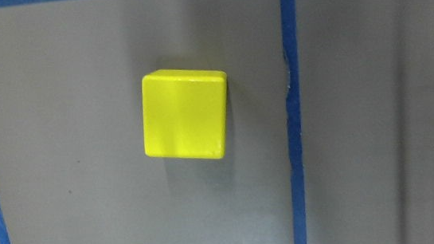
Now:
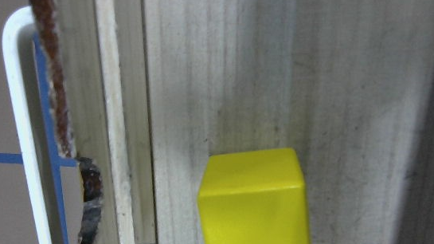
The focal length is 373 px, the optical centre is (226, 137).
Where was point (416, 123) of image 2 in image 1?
out of view
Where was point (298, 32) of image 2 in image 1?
out of view
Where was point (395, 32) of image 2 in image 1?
out of view
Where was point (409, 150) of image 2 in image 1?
out of view
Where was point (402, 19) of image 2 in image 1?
out of view
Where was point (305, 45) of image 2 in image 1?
out of view
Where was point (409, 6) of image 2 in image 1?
out of view
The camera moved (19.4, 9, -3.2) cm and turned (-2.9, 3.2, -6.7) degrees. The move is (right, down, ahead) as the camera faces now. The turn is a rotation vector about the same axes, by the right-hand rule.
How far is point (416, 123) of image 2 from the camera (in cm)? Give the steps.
Same point in image 1: out of view, so can't triangulate
Estimated depth ~ 20.8 cm
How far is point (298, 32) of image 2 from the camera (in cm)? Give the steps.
Same point in image 1: out of view, so can't triangulate
Estimated depth ~ 19.7 cm
